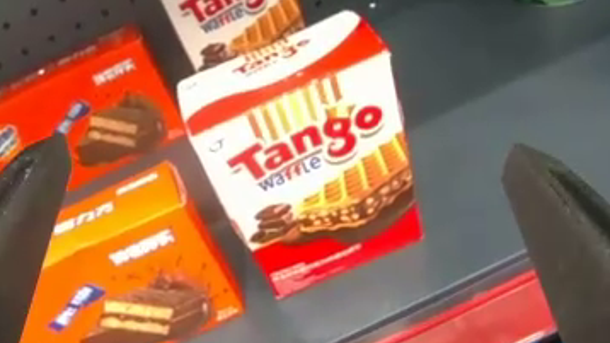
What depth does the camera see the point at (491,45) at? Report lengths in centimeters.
The estimated depth of the point at (491,45) from the camera is 47.0 cm.
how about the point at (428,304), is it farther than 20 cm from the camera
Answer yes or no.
Yes.
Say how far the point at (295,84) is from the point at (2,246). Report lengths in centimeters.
The straight-line distance between the point at (295,84) and the point at (2,246) is 18.2 cm.
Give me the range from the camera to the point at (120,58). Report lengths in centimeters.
The point at (120,58) lies at roughly 43.3 cm from the camera.
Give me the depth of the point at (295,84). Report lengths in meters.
The depth of the point at (295,84) is 0.256 m.
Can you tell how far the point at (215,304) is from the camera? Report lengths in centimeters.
The distance from the camera to the point at (215,304) is 32.4 cm.
